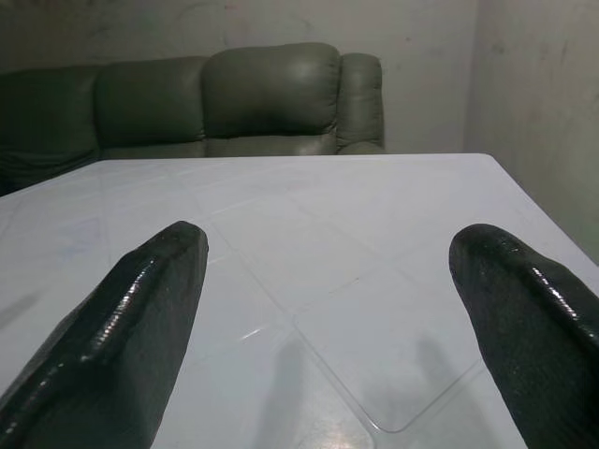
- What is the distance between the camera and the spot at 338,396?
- about 0.203m
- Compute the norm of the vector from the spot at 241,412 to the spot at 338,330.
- about 0.082m
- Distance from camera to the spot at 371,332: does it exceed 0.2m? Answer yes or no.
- yes
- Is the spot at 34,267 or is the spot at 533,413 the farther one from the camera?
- the spot at 34,267
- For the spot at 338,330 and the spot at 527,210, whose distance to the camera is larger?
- the spot at 527,210
